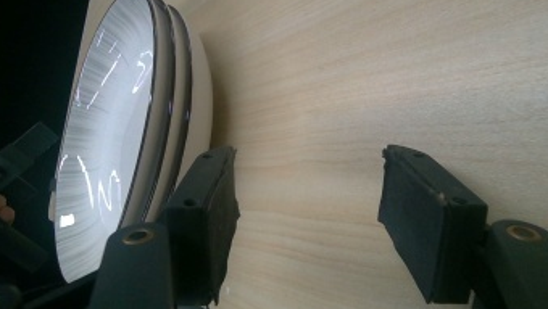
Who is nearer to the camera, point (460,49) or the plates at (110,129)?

point (460,49)

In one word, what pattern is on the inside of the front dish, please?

Streaks

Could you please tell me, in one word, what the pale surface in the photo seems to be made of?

Wood

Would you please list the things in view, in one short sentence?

There are stacked dishes with dark rims, a pale wood-look surface and black gripper fingers.

